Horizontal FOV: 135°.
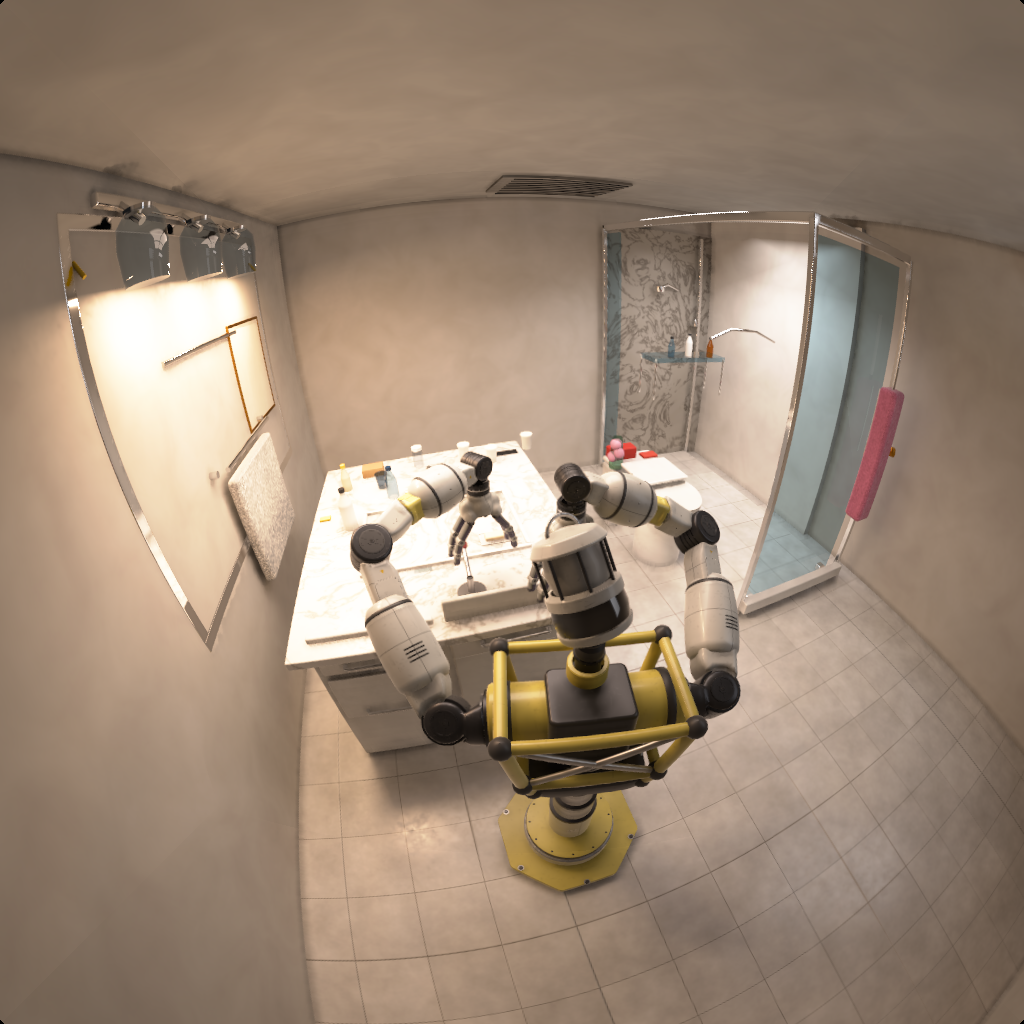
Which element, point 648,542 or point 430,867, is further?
point 648,542

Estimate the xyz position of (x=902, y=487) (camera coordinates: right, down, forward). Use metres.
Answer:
(2.719, -0.171, 2.161)

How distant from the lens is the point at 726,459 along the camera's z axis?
410.7cm

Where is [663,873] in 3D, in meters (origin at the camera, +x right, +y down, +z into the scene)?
(0.629, 1.501, 1.287)

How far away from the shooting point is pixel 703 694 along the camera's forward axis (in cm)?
96.2

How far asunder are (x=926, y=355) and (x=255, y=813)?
14.034 feet

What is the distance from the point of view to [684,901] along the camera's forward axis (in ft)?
3.799

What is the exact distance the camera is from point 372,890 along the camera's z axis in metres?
1.264

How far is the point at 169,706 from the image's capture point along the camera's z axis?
943 millimetres

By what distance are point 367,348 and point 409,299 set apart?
1.753 ft

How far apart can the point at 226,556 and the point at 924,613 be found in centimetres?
419.8

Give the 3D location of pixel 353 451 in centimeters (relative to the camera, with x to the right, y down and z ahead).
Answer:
(-143.2, -54.6, 372.5)

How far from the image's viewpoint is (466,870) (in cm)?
137.3

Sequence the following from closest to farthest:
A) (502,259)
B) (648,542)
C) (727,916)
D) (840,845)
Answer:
1. (727,916)
2. (840,845)
3. (648,542)
4. (502,259)

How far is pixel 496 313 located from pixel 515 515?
220.3 cm

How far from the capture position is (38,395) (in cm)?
55.9

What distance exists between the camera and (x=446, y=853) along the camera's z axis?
144.0 cm

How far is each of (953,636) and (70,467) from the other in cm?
433.8

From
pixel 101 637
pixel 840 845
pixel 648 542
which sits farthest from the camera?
pixel 648 542

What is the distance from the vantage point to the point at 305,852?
1.376m

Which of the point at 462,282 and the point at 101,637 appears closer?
the point at 101,637

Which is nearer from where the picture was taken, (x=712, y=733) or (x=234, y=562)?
(x=234, y=562)

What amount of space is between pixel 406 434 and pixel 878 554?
4.062 meters
